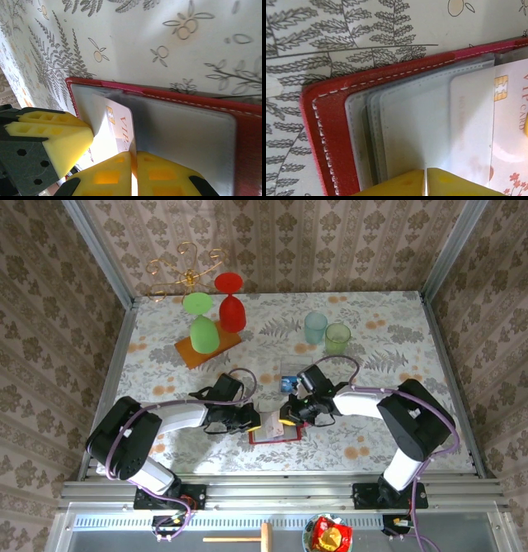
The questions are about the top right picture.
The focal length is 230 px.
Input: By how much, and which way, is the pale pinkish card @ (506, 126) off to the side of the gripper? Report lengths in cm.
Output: 4.2 cm to the right
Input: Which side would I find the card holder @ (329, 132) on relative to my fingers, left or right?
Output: Left
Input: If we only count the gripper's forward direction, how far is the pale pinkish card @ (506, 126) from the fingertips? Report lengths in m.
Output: 0.029 m
